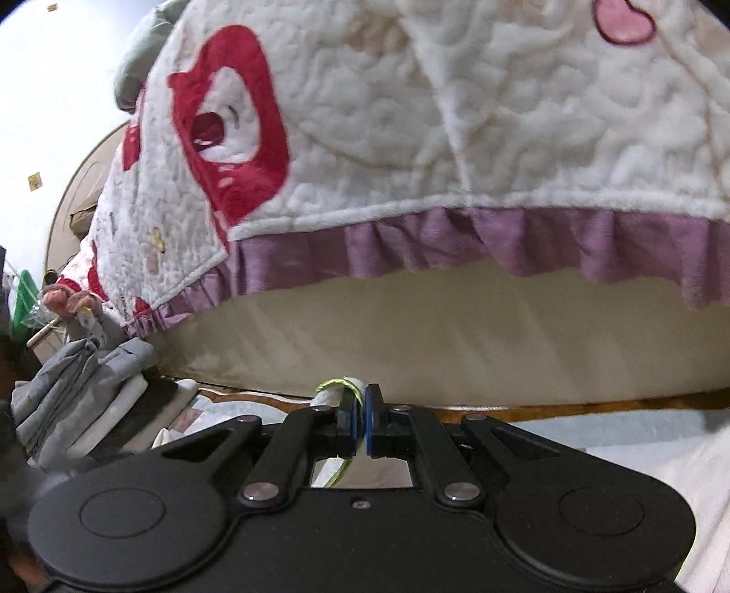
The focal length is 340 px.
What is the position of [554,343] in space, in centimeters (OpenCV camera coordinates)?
(15.3, 2.4, 23.7)

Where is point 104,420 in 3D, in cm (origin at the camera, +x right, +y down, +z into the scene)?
(-48.3, 20.2, 48.3)

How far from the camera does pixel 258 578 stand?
1.41 inches

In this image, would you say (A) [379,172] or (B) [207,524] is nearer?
(B) [207,524]

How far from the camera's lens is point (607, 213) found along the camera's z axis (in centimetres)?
14.7

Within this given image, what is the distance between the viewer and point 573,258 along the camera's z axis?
18.1 centimetres

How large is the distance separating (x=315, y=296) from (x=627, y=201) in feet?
0.97

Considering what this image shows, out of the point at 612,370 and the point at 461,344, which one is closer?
the point at 612,370

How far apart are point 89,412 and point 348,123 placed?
24.98 inches

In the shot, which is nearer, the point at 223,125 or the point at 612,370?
the point at 612,370

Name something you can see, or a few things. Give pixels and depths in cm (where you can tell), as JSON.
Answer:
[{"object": "cream garment", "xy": [336, 388]}, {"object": "purple ruffle", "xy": [498, 237], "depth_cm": 20.2}]

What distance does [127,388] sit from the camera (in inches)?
21.32

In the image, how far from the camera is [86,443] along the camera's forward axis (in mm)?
437

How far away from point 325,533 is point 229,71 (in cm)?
34.4

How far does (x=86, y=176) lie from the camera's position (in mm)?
1133

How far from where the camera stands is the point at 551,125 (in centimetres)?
14.7

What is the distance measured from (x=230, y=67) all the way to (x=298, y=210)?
16.2cm

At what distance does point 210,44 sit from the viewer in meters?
0.24
